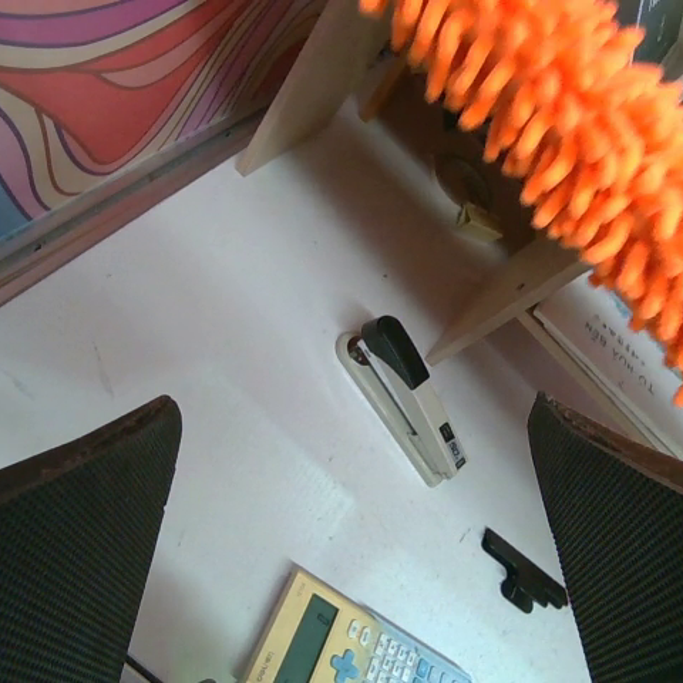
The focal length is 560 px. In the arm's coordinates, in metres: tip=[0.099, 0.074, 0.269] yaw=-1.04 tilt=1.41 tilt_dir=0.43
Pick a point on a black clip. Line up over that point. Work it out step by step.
Black clip: pixel (525, 586)
Going straight down, the gripper lands at: (138, 546)
Error right in the picture: about 0.315 m
Error up in the picture: about -0.011 m
Picture right, in the arm's axes = (cos(yaw), sin(yaw)) = (cos(-1.04), sin(-1.04)) = (0.506, -0.862)
Picture up, in the arm's axes = (-sin(yaw), cos(yaw)) = (0.862, 0.506)
Move = error right * picture right + error up * picture up = 0.315 * (0.506, -0.862) + (-0.011) * (0.862, 0.506) = (0.150, -0.277) m
New position = tip + move = (0.099, 0.074) + (0.150, -0.277) = (0.249, -0.203) m
Distance to move = sqrt(0.150^2 + (-0.277)^2) = 0.315 m
Lined up before the move (within 0.02 m)? 0.315 >= 0.02, so no
